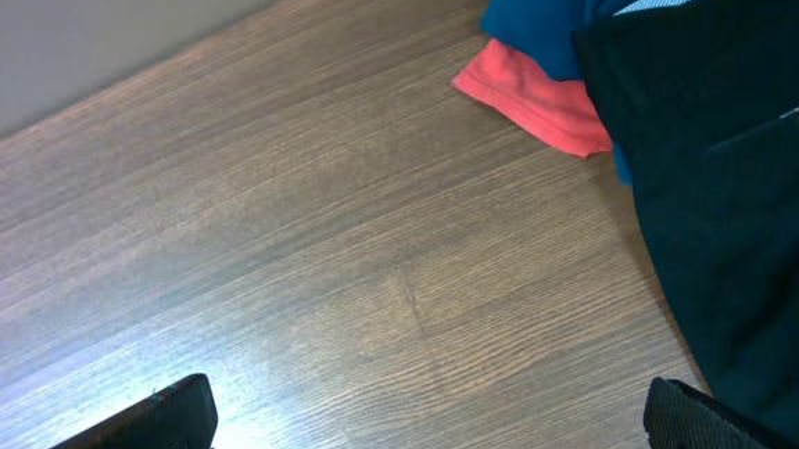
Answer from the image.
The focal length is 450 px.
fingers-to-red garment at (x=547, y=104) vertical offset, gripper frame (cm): 1.8 up
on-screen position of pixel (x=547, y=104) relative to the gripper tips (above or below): above
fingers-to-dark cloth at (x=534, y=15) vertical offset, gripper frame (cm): 8.1 up
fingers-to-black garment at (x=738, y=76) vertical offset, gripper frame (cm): 4.5 up
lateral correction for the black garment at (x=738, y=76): right
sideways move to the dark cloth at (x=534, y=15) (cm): 7.0 right
